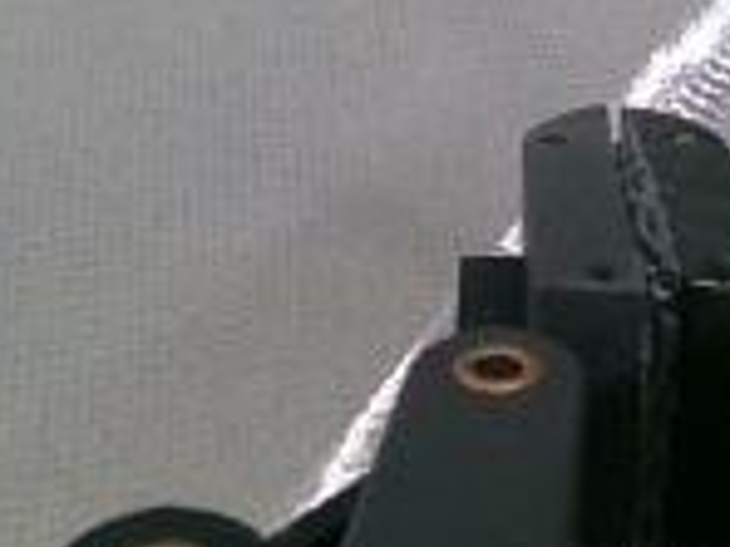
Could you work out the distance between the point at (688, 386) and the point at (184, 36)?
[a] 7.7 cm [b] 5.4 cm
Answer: a
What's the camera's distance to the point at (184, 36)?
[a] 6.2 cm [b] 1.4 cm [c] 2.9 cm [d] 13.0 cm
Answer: d
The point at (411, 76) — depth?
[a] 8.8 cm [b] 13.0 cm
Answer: b
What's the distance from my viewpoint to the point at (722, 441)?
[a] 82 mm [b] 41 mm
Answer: a
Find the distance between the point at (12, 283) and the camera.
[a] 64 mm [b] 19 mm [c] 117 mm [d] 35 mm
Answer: c
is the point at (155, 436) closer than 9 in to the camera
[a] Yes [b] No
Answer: a
